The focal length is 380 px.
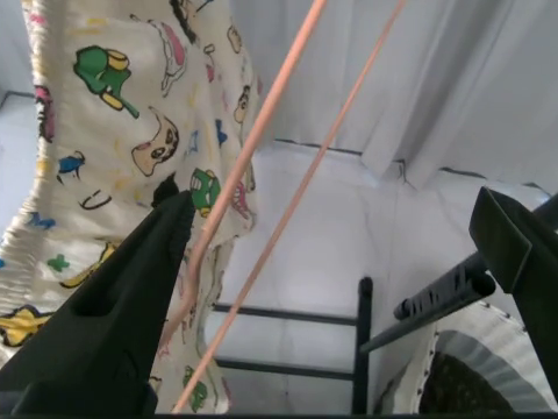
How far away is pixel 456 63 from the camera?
2.808 feet

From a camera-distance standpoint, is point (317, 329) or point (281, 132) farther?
point (281, 132)

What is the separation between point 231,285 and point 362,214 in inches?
18.12

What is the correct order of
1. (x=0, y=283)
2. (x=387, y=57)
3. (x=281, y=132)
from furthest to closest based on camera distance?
(x=281, y=132) → (x=387, y=57) → (x=0, y=283)

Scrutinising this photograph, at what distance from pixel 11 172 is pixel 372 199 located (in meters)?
1.179

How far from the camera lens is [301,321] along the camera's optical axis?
1.060 m

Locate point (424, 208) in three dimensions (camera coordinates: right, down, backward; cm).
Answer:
(47.7, -0.2, -119.9)

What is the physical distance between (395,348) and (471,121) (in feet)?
2.180

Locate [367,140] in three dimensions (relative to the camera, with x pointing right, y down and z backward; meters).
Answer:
(0.289, -0.224, -1.201)

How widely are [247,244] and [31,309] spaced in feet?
3.143

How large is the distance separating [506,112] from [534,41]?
9.09 inches

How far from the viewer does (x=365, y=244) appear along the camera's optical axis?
1.152 m

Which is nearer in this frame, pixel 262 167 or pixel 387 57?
pixel 387 57

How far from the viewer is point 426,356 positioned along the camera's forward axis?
0.611m

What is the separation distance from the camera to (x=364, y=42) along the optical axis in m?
0.899

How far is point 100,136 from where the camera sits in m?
0.211

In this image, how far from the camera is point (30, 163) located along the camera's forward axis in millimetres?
1287

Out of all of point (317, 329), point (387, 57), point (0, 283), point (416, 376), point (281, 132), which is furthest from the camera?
point (281, 132)

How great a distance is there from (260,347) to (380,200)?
0.585 metres

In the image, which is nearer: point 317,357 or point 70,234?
point 70,234

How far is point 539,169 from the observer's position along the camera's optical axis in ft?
3.759

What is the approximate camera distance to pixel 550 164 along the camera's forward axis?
1.111m

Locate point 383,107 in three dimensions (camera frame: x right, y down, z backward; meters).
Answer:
(0.303, -0.295, -1.074)
